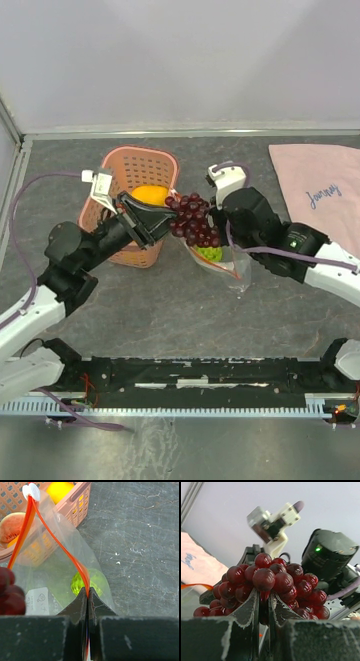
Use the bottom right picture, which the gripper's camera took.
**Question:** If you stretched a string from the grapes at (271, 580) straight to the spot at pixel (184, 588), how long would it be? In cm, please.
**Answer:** My estimate is 50.4 centimeters.

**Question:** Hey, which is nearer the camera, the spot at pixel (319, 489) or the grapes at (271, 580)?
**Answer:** Closer: the grapes at (271, 580)

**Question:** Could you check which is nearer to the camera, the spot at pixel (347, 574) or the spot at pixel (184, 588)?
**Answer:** Looks like the spot at pixel (347, 574).

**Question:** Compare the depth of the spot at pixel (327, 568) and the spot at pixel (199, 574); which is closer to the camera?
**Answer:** Looks like the spot at pixel (327, 568).

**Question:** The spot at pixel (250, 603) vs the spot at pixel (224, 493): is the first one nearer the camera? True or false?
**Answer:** True.

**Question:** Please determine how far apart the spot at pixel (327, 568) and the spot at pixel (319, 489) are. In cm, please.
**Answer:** Close to 61.1 centimeters.

